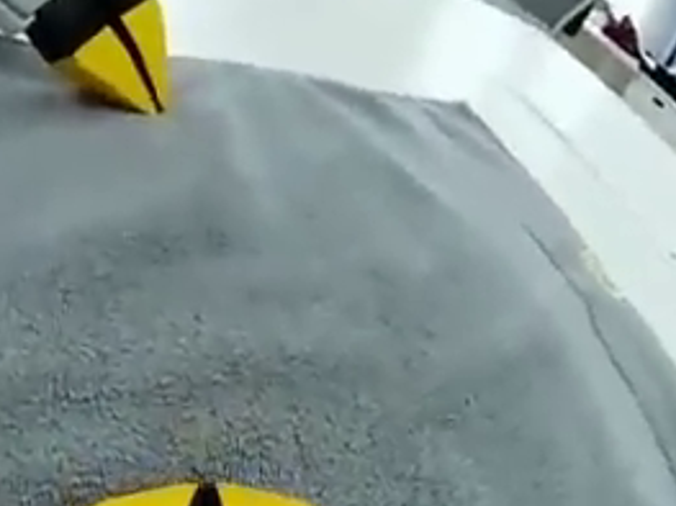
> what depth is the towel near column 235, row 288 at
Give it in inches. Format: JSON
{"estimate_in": 6.6}
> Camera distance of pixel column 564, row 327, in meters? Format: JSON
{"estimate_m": 0.244}
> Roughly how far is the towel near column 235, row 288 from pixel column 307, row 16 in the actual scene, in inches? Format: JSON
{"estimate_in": 12.5}
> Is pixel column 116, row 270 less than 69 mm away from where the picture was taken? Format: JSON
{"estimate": false}
